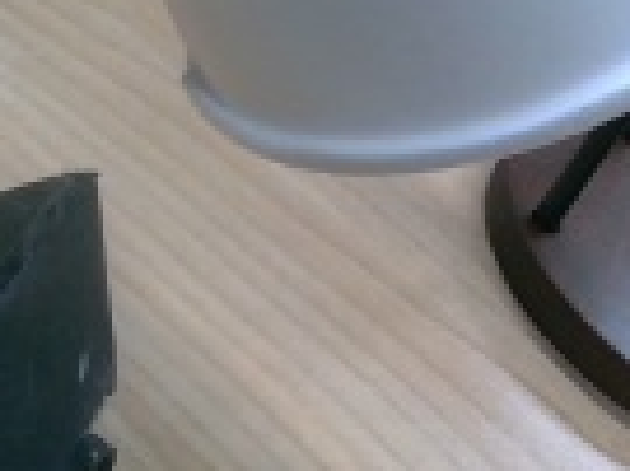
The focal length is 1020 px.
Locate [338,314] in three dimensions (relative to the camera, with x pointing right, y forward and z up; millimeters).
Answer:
(5, 206, -16)

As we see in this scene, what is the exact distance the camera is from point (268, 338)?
0.195 m

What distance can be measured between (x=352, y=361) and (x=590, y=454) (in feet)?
0.179

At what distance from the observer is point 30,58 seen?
0.723ft

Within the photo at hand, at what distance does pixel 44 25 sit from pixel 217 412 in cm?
10.2

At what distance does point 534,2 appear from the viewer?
8.6 centimetres

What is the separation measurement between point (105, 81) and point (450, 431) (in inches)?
4.14

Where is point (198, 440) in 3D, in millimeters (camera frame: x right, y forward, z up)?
(-19, 173, -34)

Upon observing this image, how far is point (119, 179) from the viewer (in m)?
0.207

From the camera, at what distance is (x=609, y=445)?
211 mm

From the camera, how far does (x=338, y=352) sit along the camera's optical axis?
0.199m

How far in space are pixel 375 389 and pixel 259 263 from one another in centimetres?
3.5

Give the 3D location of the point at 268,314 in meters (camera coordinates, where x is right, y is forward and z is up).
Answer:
(-0.008, 0.198, -0.015)

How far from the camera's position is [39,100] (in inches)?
8.40

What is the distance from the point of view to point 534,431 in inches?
8.08

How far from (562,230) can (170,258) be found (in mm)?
95

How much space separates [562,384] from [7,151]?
0.405 ft

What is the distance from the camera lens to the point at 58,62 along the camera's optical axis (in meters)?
0.223
